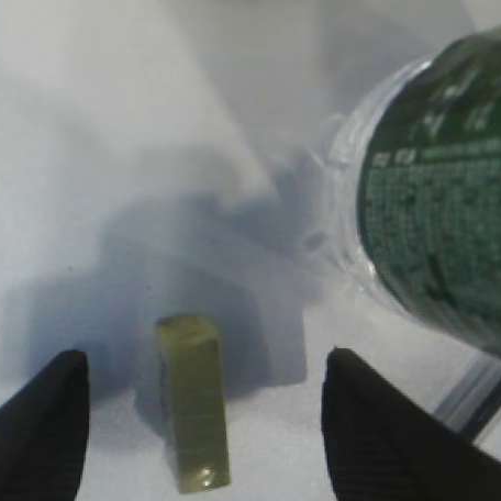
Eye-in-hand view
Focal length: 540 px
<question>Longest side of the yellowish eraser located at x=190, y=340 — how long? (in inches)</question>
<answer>1.4 inches</answer>
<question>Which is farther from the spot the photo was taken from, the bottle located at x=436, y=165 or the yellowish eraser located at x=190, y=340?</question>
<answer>The yellowish eraser</answer>
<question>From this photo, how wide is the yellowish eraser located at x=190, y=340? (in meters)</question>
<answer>0.012 meters</answer>
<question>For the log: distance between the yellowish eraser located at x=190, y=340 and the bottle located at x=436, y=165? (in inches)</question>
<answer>2.2 inches</answer>
